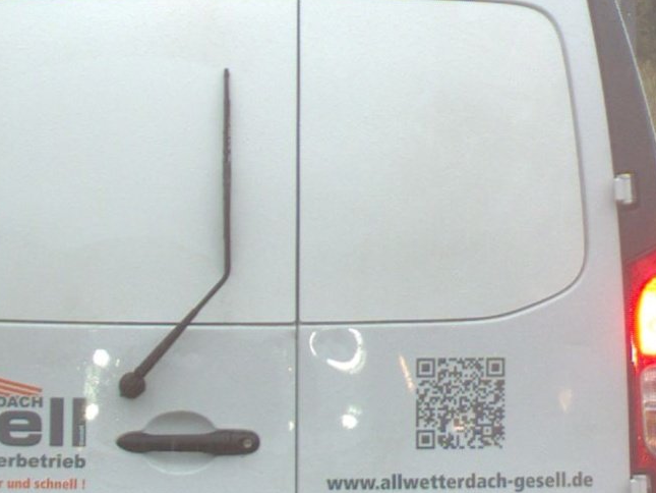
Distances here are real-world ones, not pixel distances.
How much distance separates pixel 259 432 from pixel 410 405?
253mm

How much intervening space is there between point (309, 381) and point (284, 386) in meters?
0.05

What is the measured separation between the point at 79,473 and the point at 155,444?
0.13m

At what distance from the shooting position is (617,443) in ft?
19.1

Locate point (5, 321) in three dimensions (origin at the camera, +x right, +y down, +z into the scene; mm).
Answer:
(-535, 123, 5811)

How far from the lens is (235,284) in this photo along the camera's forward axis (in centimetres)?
578

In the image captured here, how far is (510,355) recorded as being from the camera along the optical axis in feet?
19.1

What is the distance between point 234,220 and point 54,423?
1.46 feet

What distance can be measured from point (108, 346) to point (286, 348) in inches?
11.6

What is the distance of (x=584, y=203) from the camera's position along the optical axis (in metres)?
5.85

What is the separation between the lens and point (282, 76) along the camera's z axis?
229 inches

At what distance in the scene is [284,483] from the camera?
5.80m

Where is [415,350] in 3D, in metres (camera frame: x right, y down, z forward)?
(0.15, 0.17, 5.80)

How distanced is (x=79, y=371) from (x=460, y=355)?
2.06 ft

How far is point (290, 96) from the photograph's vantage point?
5.80 m

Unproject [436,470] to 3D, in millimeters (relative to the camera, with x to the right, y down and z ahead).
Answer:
(180, 368, 5791)

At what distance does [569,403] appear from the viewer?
579 cm

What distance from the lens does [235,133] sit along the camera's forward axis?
5.77 m
